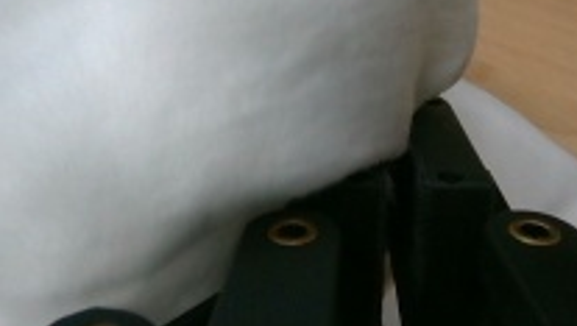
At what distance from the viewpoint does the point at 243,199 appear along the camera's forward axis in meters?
0.084

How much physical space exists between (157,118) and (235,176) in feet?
0.042

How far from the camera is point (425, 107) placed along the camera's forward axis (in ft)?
0.350

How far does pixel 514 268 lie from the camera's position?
0.216ft

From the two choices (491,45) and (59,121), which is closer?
(59,121)

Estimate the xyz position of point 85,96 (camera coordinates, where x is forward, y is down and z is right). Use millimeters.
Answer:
(83, -9, -28)

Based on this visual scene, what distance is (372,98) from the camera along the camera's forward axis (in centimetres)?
8.6

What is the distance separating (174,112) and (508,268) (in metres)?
0.046

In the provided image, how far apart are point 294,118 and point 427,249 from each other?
0.025m

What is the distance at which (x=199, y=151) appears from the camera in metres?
0.081

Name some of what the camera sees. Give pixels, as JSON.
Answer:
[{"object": "cloth", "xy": [76, 57]}]

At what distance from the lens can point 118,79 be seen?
0.081 meters

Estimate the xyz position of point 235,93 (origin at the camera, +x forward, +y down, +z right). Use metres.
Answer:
(0.081, -0.009, -0.007)

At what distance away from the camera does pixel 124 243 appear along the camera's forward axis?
88 millimetres

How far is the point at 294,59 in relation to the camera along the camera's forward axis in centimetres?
8.1

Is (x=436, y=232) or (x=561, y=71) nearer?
(x=436, y=232)
